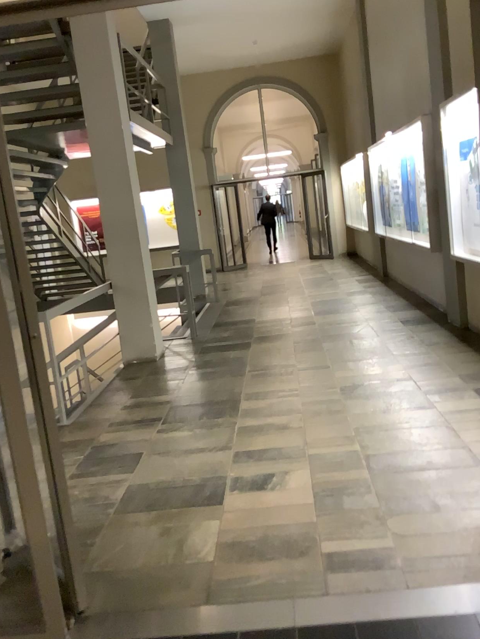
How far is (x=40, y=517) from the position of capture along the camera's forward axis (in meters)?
2.19

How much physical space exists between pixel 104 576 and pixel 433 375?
3107mm

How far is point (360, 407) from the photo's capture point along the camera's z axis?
4.32m

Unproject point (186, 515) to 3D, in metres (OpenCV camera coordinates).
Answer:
(-0.27, 0.97, 3.09)

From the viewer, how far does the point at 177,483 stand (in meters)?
3.47

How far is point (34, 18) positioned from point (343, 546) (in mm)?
2289

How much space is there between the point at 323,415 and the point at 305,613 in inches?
81.6

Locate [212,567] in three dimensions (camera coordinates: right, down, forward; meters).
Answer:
(-0.12, 1.03, 2.61)

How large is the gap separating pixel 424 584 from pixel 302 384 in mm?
2709

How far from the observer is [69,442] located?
435 centimetres

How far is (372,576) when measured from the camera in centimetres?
240

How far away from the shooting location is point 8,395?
6.90ft

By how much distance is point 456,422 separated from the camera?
3.90 m

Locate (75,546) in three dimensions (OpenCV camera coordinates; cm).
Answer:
(-75, 104, 286)

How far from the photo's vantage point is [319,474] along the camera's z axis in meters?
3.36

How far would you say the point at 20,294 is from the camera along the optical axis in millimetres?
2141

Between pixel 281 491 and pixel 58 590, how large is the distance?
126 centimetres
